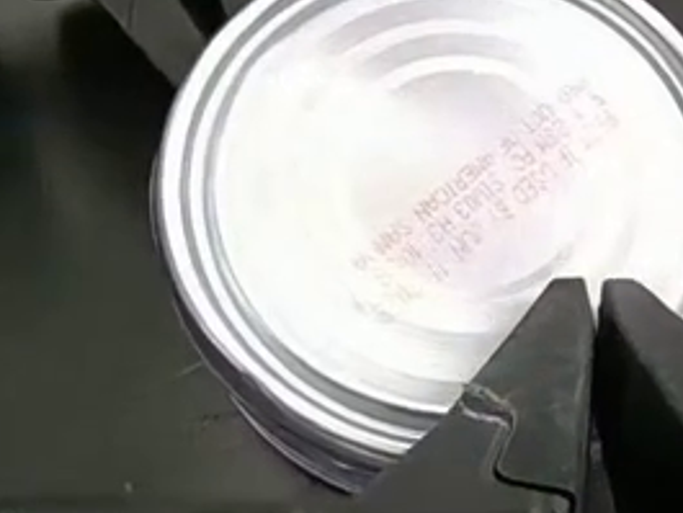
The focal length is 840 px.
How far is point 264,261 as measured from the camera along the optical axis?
117 mm

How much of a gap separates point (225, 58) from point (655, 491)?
82mm

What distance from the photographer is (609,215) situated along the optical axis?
4.44 inches

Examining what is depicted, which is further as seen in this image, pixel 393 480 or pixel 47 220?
pixel 47 220

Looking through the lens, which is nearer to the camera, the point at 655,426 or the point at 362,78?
the point at 655,426

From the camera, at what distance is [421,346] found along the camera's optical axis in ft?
0.36

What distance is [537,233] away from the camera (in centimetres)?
11.4

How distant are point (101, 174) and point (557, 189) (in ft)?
0.36

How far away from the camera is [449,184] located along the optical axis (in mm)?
118

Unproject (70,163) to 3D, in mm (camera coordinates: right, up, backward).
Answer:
(-55, 20, -191)

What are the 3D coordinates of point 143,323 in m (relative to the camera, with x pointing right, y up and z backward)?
(-0.036, -0.012, -0.172)

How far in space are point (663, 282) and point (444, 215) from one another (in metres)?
0.03

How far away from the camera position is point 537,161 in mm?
117

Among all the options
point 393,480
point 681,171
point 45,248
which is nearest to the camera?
point 393,480

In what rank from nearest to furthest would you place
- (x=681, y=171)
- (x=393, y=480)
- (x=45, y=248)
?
(x=393, y=480) → (x=681, y=171) → (x=45, y=248)

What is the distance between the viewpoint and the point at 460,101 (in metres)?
0.12

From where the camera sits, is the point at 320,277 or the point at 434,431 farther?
the point at 320,277

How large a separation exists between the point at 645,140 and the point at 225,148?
2.33 inches

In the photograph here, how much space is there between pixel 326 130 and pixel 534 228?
1.30 inches

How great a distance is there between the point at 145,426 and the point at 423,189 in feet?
0.24

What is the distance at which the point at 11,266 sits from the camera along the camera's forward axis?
181mm

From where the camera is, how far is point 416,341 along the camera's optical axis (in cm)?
11.1

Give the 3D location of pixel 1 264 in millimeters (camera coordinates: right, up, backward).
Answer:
(-64, -1, -182)
